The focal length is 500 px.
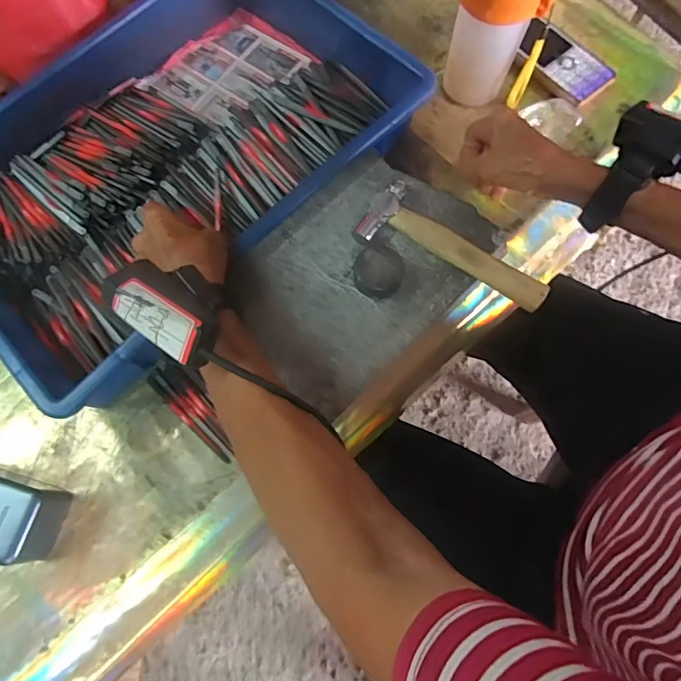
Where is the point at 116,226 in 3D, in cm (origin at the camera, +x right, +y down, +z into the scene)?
(-20.7, -10.5, 44.2)

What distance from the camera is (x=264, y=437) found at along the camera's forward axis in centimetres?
26.5

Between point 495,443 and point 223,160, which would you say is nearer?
point 223,160

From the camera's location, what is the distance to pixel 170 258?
332mm

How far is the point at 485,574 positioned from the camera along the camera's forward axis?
1.415ft

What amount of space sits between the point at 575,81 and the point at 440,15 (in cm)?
16.7

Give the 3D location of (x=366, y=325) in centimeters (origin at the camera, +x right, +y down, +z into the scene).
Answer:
(1.9, -1.2, 38.8)

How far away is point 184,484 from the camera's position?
1.325ft

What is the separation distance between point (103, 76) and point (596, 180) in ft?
1.695

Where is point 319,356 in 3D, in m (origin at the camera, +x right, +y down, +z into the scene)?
(-0.017, 0.012, 0.379)

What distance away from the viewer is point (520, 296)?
0.385 m

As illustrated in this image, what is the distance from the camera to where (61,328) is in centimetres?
41.2

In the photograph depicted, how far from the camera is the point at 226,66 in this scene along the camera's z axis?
1.724 ft

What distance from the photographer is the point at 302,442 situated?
258 mm

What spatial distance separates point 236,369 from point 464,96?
1.311 ft

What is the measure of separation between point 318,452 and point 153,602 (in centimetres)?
23.9

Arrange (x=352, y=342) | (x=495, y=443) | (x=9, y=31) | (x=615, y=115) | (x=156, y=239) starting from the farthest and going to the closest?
(x=495, y=443) → (x=615, y=115) → (x=9, y=31) → (x=352, y=342) → (x=156, y=239)

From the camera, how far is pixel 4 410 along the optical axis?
42.1 centimetres

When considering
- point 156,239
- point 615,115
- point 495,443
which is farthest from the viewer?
point 495,443

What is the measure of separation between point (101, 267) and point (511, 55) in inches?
16.78

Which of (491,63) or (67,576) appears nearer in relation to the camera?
(67,576)

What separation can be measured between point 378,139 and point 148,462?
0.339m

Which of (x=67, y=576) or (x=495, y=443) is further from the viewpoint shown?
(x=495, y=443)
